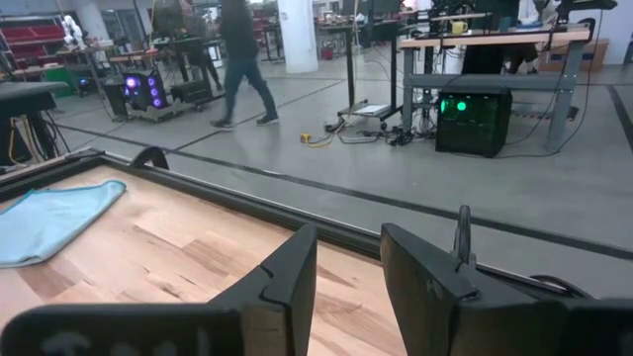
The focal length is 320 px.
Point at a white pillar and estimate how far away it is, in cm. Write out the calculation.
Pixel: (295, 23)
Endpoints: (282, 37), (314, 34)
Size in the image = √((314 − 282)² + (37 − 34)²) = 32 px
Physical size ≈ 55.8 cm
Depth = focal length × physical size / size in the image = 320 × 55.8 / 32 = 558.0 cm
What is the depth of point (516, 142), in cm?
261.9
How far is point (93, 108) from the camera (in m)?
5.13
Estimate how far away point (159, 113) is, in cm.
408.0
